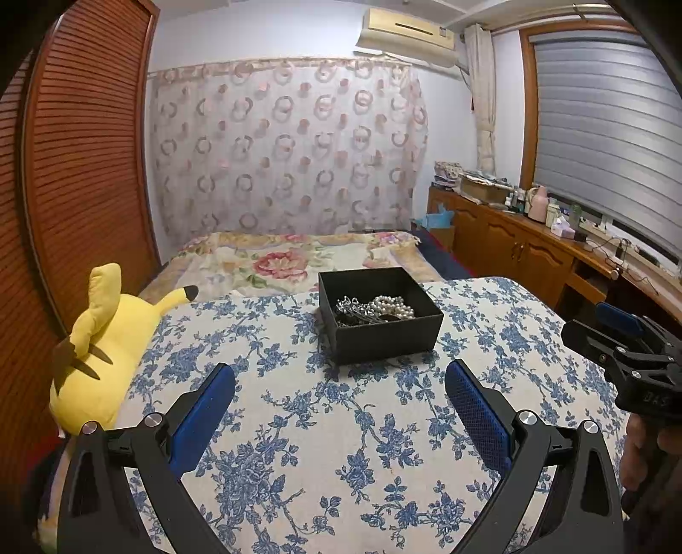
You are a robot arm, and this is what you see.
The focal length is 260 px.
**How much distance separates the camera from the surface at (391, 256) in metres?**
1.29

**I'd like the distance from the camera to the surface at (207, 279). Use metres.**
0.97

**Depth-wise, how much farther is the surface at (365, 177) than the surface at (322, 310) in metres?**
1.68

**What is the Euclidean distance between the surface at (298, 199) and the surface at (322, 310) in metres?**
1.86

